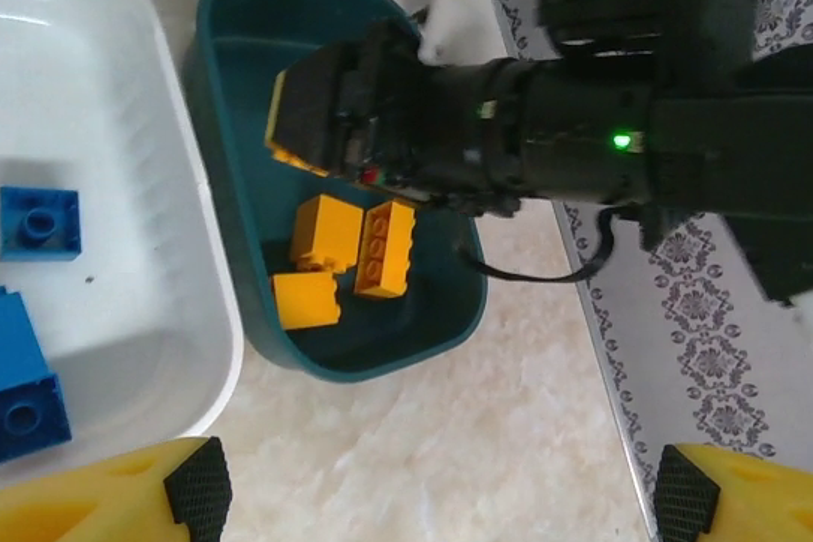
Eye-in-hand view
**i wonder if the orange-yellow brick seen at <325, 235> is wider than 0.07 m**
No.

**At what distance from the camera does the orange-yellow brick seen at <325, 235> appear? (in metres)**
0.364 m.

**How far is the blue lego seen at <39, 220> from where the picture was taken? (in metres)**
0.275 m.

